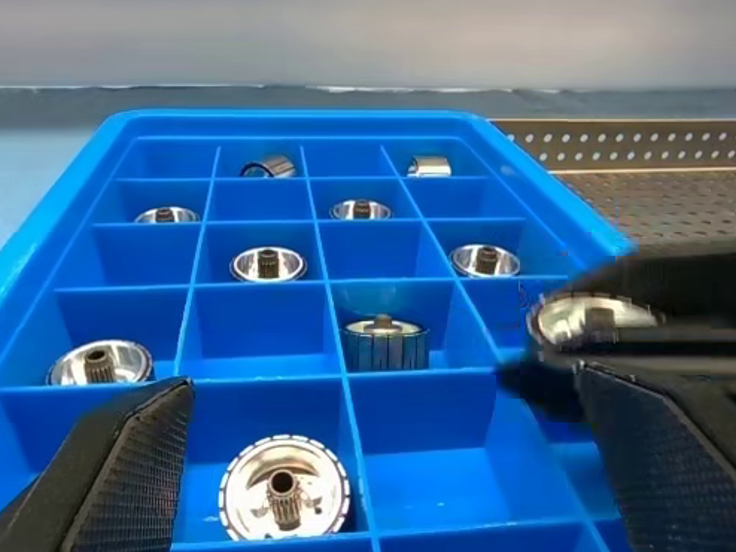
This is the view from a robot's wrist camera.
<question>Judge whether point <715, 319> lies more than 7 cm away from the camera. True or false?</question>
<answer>true</answer>
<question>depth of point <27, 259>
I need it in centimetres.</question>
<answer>around 19 cm</answer>
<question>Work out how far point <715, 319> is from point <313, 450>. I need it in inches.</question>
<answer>around 4 in</answer>
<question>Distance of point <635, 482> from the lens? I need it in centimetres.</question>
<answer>around 9 cm</answer>
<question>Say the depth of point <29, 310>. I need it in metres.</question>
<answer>around 0.18 m</answer>
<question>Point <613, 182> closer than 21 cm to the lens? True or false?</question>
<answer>false</answer>
